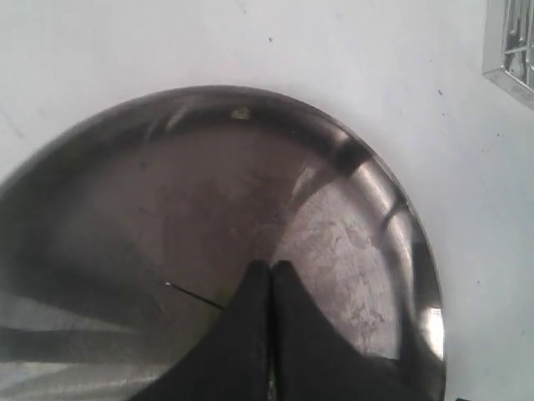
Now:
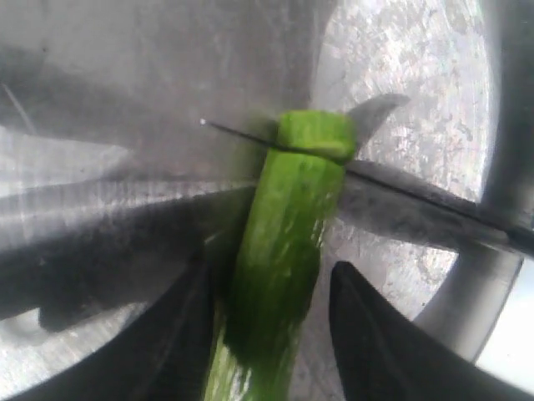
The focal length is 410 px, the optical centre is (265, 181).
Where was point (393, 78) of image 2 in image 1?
[314, 283]
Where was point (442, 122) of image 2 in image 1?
[357, 311]
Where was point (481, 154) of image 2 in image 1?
[392, 331]
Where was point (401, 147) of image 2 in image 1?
hidden
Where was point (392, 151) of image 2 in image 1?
hidden
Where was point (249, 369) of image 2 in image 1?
out of view
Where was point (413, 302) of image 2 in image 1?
out of view
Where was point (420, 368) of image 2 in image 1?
on the gripper
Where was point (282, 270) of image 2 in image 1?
out of view
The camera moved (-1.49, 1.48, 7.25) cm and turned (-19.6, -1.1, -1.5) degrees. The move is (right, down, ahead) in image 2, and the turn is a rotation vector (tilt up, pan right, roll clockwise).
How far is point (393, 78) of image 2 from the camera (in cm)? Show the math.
In image 1: (314, 283)
Lens distortion: small
Corrected for the turn = (314, 283) rotated by (19.6, 1.1, 1.5) degrees = (320, 142)
Shift in x = 320 - 393 = -73 px
Pixels from centre = 320 - 265 = 55 px
Depth = (focal length * move right - pixels from centre * move ahead) / shift = (410 * (-1.49) - 55 * 7.25) / (-73) = (-610.9 - 398.75) / (-73) = -1009.65 / (-73) = 13.8 cm
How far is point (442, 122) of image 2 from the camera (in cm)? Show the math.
In image 1: (357, 311)
Lens distortion: small
Corrected for the turn = (357, 311) rotated by (19.6, 1.1, 1.5) degrees = (359, 169)
Shift in x = 359 - 442 = -83 px
Pixels from centre = 359 - 265 = 94 px
Depth = (focal length * move right - pixels from centre * move ahead) / shift = (410 * (-1.49) - 94 * 7.25) / (-83) = (-610.9 - 681.5) / (-83) = -1292.4 / (-83) = 15.6 cm
